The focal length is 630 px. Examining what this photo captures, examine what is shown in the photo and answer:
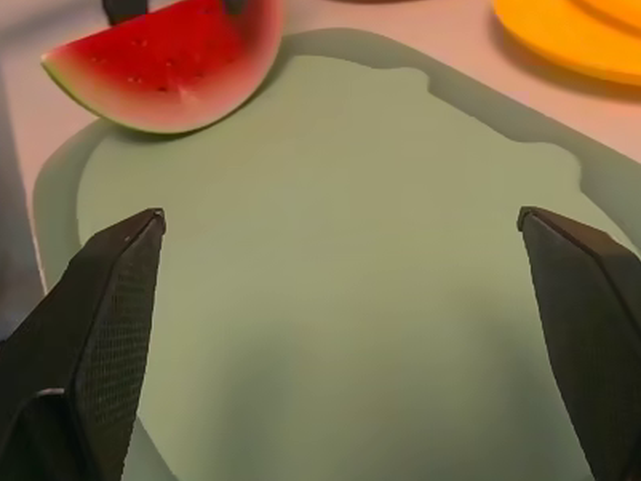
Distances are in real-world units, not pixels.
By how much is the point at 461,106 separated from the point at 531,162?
0.165ft

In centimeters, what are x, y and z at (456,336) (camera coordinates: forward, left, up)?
(20.7, -4.3, -3.0)

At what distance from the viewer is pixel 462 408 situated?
0.190m

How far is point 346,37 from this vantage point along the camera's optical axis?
1.174 feet

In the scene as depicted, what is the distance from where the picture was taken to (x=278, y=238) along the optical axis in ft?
0.834

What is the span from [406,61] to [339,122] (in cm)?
5.8

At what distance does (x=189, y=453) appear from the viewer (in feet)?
0.660

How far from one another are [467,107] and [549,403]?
0.480ft

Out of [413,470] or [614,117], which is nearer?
[413,470]

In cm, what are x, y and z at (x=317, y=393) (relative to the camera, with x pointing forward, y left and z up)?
(20.4, 0.1, -4.8)

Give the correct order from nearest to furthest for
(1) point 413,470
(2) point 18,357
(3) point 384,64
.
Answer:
(2) point 18,357 → (1) point 413,470 → (3) point 384,64

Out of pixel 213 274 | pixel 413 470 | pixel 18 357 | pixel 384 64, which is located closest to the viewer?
pixel 18 357

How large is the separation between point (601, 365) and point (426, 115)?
0.206 m

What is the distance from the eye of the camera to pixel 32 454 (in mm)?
78

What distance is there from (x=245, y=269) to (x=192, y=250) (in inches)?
1.11

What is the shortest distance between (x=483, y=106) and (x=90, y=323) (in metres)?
0.234

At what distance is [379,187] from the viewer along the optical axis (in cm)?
26.1

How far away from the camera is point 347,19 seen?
1.227 ft

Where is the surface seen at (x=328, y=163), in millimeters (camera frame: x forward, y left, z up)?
(279, -3, 34)

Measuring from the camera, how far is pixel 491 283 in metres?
0.217

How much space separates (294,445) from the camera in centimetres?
19.5

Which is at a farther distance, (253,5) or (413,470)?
(253,5)
